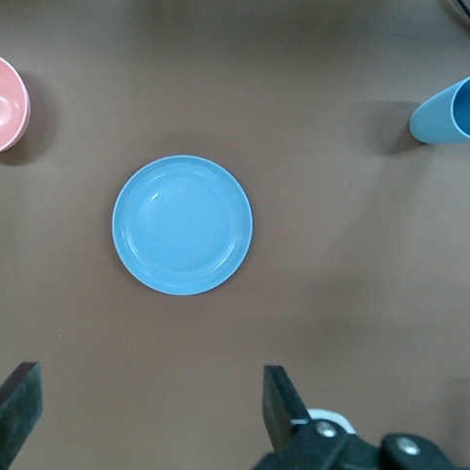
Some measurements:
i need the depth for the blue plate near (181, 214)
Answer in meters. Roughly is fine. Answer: 0.56
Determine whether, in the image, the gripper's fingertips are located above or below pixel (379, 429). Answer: above
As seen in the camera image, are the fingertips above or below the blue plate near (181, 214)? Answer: below
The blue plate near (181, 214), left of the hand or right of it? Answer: right
